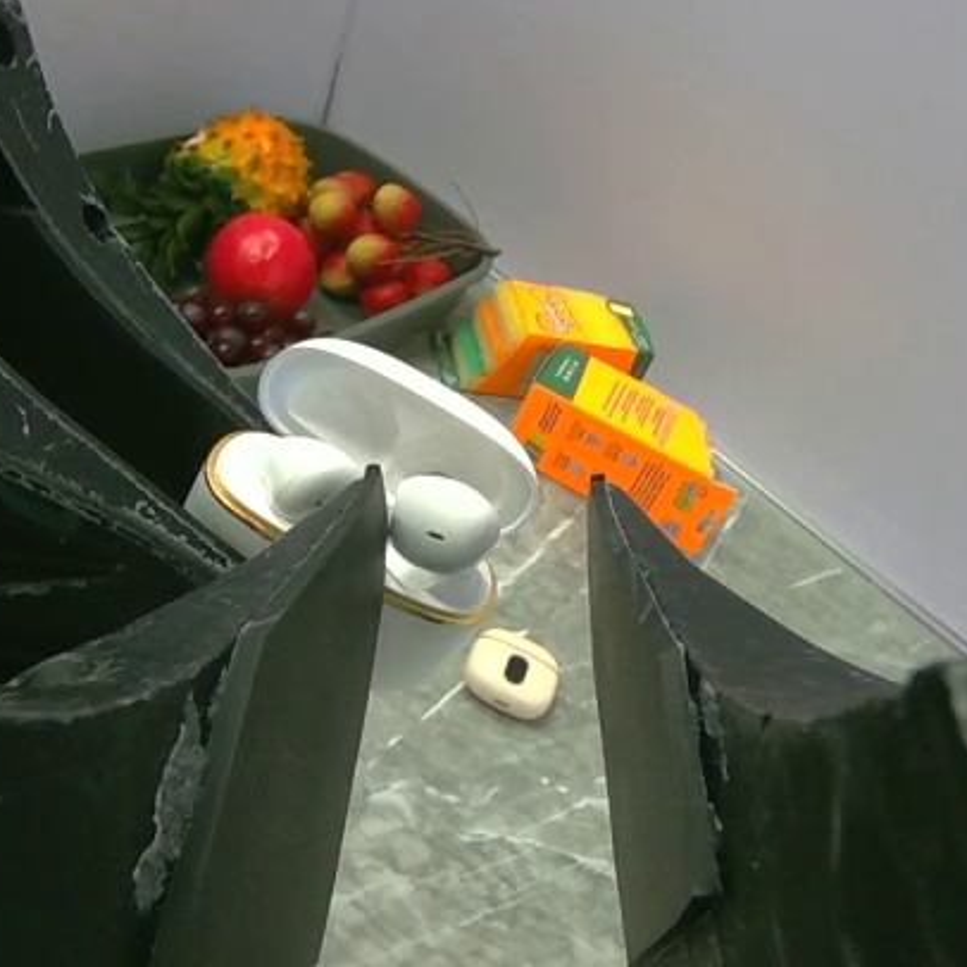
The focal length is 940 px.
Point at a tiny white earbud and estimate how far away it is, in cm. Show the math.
Position in the image: (441, 515)
Edges: (433, 569), (455, 479)
Size in pixels = sqrt((455 - 433)^2 + (569 - 479)^2) = 93 px
Physical size: about 1.6 cm
Depth = focal length * physical size / size in pixels = 940 * 1.6 / 93 = 16.2 cm
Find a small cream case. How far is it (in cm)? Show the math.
Position in the image: (510, 675)
Edges: (495, 705), (531, 641)
Size in pixels = sqrt((531 - 495)^2 + (705 - 641)^2) = 73 px
Physical size: about 4.2 cm
Depth = focal length * physical size / size in pixels = 940 * 4.2 / 73 = 54.1 cm
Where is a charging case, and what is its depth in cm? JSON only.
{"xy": [341, 394], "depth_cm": 16.6}
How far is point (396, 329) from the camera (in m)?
0.69
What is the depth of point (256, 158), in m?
0.71
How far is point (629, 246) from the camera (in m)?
0.81
